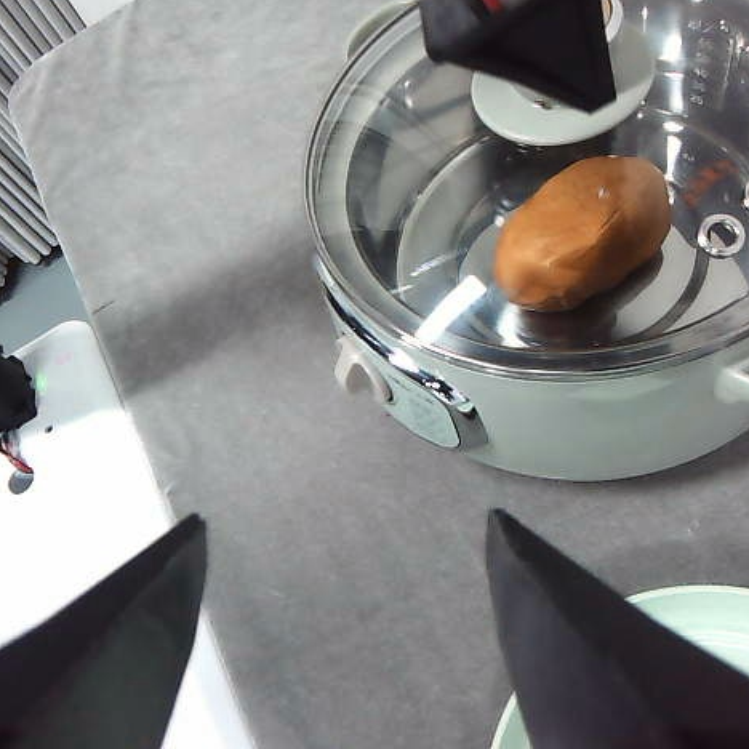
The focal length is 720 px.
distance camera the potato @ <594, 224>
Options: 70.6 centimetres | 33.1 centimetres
33.1 centimetres

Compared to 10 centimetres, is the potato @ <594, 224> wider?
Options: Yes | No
No

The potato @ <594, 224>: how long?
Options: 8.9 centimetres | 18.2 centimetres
8.9 centimetres

